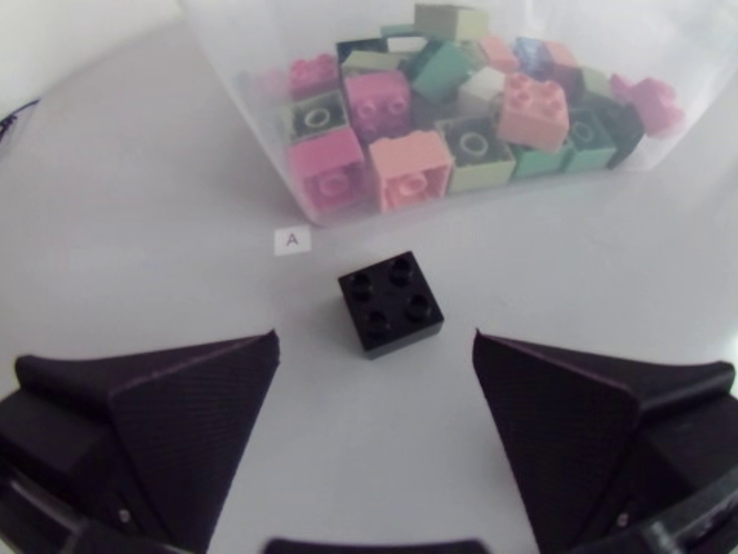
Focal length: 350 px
proximity winner the container at pixel [268, 93] vs the surface at [131, 43] - The container at pixel [268, 93]
the black brick at pixel [392, 310]–the container at pixel [268, 93] distance - 8.5 cm
the black brick at pixel [392, 310] camera depth - 12.8 cm
depth separation the surface at [417, 17] to the surface at [263, 371] - 2.4 cm
the surface at [478, 516]-the surface at [380, 23] closer to camera - The surface at [380, 23]
sensor-to-surface at [543, 180] distance - 16.6 cm
the surface at [543, 180] to the surface at [417, 17] straight line - 12.7 cm
